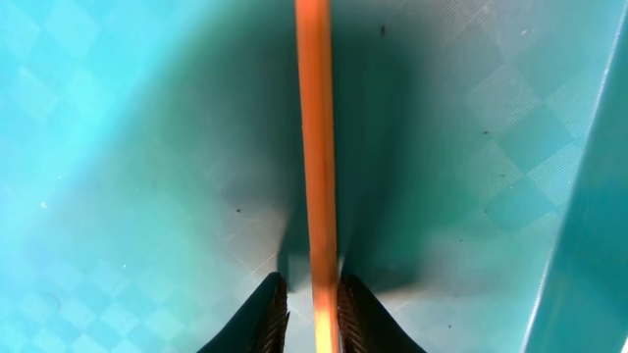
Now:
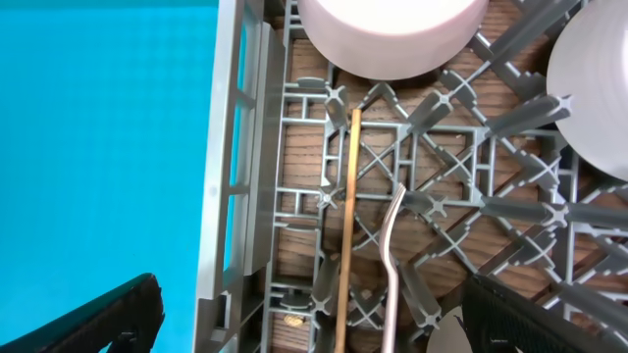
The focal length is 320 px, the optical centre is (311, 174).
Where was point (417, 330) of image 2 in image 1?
out of view
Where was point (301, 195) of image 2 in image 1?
out of view
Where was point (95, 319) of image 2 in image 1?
on the gripper
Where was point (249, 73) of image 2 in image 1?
out of view
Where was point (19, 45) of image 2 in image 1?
out of view
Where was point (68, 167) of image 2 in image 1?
out of view
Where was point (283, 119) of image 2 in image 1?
out of view
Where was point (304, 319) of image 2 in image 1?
out of view
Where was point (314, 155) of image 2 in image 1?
out of view
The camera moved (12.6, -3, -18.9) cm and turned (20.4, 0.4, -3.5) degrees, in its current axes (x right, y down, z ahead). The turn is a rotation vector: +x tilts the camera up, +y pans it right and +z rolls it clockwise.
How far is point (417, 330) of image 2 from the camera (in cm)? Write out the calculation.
Match in image 1: out of view, so can't triangulate
Estimated depth ≈ 22.0 cm
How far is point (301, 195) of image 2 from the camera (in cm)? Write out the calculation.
Match in image 1: out of view, so can't triangulate
Estimated depth ≈ 24.1 cm
